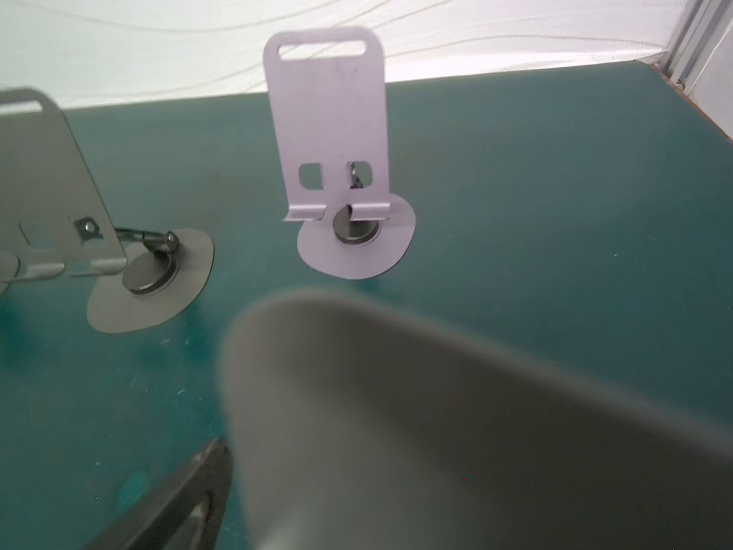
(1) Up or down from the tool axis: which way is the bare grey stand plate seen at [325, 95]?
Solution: Shift up.
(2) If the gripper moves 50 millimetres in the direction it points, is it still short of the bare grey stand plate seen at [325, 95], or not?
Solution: yes
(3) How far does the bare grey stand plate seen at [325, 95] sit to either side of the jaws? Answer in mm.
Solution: It's 27 millimetres to the left.
